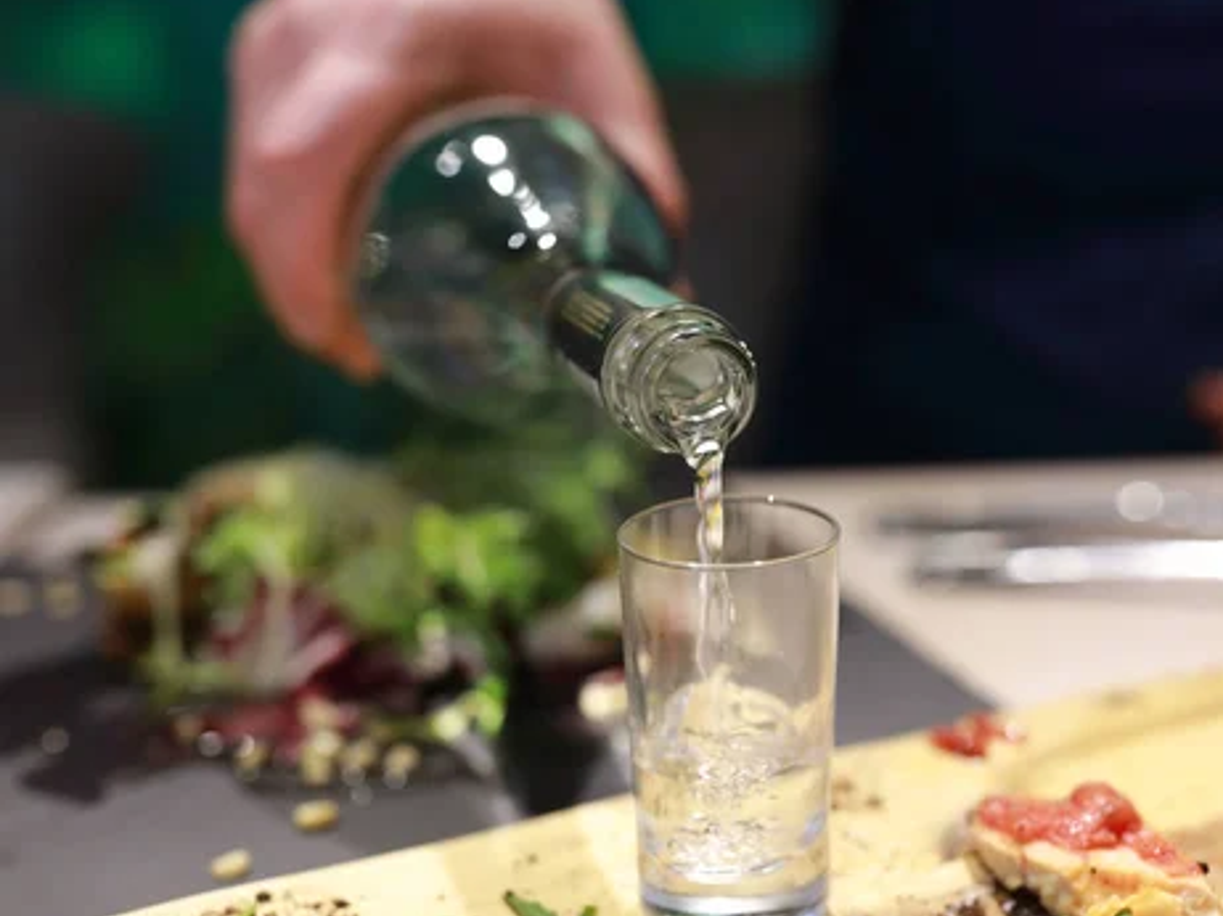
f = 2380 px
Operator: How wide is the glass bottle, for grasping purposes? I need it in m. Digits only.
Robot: 0.068
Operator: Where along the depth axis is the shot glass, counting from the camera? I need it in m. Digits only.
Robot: 0.473
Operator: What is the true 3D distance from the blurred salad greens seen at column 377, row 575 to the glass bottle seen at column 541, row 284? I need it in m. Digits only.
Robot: 0.114
